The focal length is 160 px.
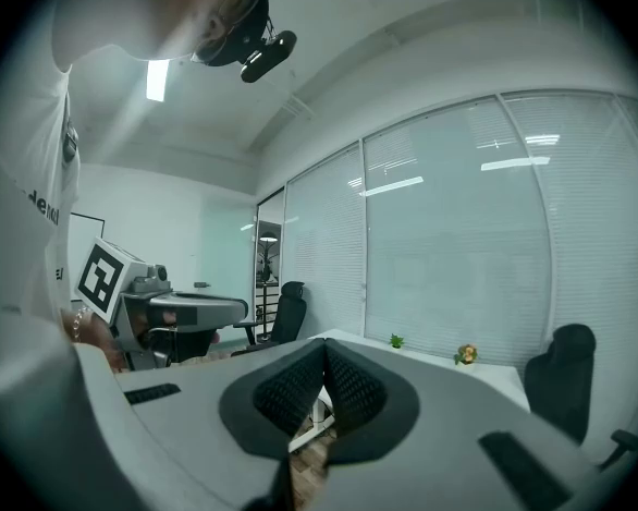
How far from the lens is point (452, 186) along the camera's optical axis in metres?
0.724

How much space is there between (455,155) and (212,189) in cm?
282.7

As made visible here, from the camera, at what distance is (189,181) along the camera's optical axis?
1.951 meters

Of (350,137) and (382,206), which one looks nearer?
(382,206)

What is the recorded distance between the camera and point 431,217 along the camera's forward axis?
0.812 metres

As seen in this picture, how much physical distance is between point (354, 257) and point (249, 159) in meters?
2.650

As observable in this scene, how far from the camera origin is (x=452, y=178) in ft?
2.364

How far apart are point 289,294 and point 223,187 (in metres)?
2.018

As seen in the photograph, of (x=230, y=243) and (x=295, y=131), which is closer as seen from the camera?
(x=295, y=131)

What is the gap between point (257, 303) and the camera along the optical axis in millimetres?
2483

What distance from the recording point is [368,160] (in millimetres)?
1139

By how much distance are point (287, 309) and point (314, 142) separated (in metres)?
1.771

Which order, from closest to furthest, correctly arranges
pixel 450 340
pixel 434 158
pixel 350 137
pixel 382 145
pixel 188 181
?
pixel 450 340 → pixel 434 158 → pixel 382 145 → pixel 350 137 → pixel 188 181

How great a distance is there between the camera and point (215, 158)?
219.7 cm

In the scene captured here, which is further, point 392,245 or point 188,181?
point 188,181

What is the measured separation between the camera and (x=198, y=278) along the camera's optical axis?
1950 millimetres

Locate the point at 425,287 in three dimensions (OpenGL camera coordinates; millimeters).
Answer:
(591, -174, -814)

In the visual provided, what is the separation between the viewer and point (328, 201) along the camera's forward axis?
55.59 inches

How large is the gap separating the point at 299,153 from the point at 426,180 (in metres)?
1.509

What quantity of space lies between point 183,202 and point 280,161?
1474 millimetres

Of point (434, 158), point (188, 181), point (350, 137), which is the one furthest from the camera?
point (188, 181)

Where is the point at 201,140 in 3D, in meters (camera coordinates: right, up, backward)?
(-1.896, 1.875, -2.050)

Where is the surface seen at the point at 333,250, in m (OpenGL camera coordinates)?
(0.117, 0.044, -1.315)
